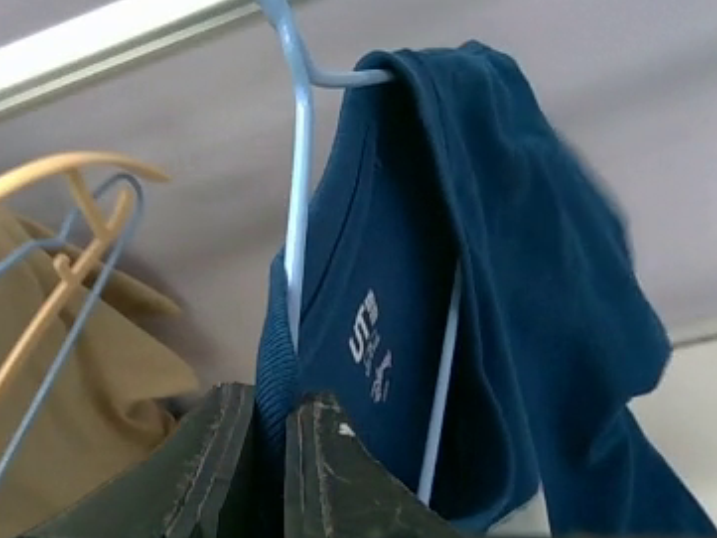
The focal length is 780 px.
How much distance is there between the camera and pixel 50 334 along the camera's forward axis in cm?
49.9

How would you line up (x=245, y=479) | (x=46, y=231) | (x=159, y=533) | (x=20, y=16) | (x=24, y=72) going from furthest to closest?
(x=46, y=231), (x=20, y=16), (x=24, y=72), (x=245, y=479), (x=159, y=533)

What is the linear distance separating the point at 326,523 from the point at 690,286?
27.39 inches

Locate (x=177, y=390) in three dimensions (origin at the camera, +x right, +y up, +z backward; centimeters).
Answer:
(-15.0, -10.0, -63.0)

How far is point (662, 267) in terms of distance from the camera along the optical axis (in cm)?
68.5

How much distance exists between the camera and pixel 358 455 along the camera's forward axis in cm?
10.3

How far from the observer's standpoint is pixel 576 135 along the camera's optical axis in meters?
0.57

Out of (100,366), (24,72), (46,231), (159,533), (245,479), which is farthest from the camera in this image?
(100,366)

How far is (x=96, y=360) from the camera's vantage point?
58.4cm

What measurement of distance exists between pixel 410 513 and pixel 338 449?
22 mm

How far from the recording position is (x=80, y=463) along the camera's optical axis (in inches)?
22.41

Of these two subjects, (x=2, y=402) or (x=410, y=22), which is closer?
(x=2, y=402)

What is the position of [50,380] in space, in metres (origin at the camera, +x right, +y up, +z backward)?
(-0.200, -0.072, -0.489)

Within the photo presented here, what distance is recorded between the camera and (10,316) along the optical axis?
46.9 centimetres

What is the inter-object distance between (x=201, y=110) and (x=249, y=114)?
0.03m

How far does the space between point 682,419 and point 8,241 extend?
0.55 m

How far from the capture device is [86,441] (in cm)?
58.5

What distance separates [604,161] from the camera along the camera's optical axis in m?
0.59

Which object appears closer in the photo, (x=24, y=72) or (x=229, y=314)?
(x=24, y=72)

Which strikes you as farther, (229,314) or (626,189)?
(229,314)

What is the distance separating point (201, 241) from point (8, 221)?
166mm

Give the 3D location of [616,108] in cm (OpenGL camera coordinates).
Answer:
(17.9, 11.1, -56.0)

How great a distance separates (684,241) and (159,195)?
1.406 feet
